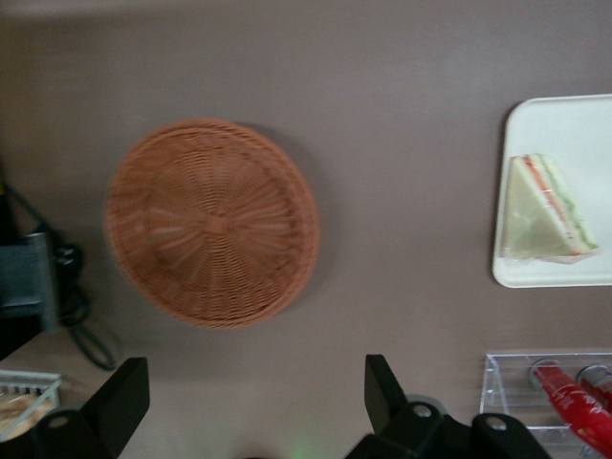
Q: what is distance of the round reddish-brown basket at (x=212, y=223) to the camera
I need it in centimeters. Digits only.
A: 54.1
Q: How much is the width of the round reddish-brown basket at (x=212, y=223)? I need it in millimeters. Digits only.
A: 292
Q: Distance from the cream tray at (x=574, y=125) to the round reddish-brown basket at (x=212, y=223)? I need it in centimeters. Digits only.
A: 50.9
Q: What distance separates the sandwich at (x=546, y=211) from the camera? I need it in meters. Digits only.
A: 0.517
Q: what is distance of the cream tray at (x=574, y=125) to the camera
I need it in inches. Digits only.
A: 19.1
